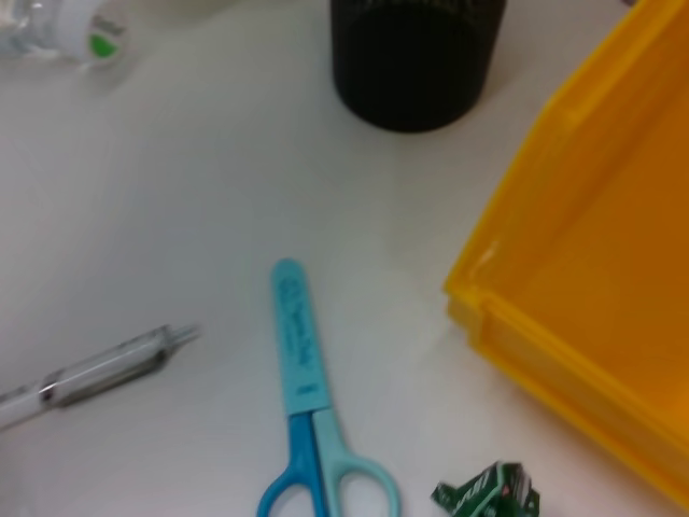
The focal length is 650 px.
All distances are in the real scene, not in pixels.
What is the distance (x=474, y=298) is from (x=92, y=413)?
158 mm

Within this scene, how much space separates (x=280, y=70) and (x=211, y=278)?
0.123 meters

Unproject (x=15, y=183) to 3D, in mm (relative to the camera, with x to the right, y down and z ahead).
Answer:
(-159, -36, 312)

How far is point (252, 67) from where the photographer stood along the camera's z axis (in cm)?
34.4

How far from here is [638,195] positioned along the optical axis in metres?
0.303

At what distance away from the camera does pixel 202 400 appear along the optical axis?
0.264 metres

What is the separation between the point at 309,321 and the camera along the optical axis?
0.272m

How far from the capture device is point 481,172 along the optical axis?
31.3cm

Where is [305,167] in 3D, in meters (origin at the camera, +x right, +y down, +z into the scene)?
(-0.023, -0.045, 0.315)

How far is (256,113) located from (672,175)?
202 mm

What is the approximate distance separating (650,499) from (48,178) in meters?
0.294

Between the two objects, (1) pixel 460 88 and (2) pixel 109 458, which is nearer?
(2) pixel 109 458

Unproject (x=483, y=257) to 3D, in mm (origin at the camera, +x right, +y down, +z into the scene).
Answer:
(44, -1, 218)

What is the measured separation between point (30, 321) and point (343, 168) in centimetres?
15.4

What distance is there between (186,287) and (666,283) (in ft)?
0.683

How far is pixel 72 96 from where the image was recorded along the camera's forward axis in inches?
13.25

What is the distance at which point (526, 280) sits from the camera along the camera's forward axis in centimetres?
28.4

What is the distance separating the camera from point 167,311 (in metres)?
0.281

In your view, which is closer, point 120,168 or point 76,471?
point 76,471

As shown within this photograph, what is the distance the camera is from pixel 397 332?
0.906 feet
